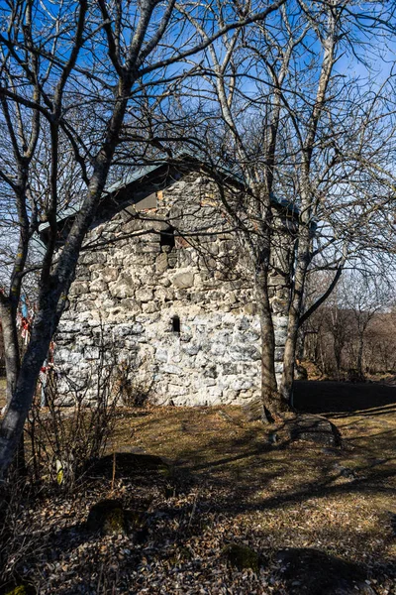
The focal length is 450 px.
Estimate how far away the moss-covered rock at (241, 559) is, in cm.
275.2
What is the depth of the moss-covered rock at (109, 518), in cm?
298.8
